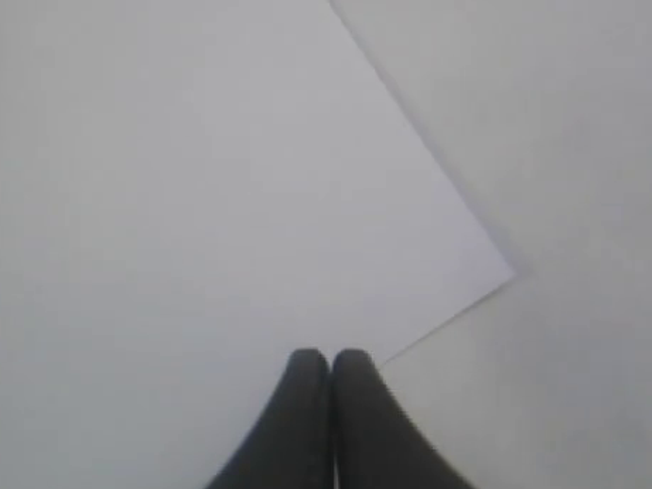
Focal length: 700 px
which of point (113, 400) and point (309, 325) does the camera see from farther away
Point (113, 400)
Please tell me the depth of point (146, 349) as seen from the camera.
About 20.3 centimeters
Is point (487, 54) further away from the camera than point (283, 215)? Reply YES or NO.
NO
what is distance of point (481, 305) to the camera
About 15.5 centimeters
